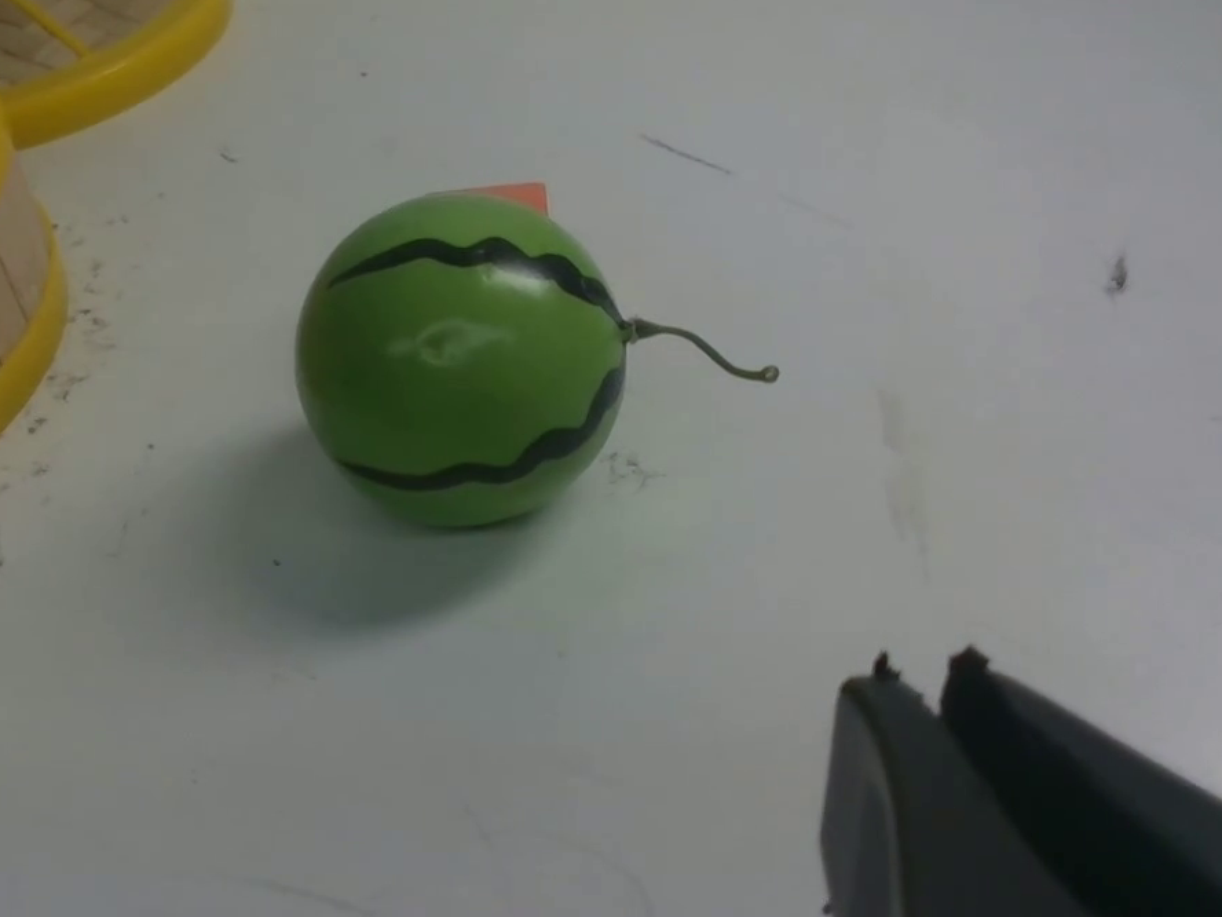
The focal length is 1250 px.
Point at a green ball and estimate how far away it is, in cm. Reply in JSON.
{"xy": [461, 346], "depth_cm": 25.3}
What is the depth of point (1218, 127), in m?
0.389
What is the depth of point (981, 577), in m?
0.273
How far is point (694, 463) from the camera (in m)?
0.310
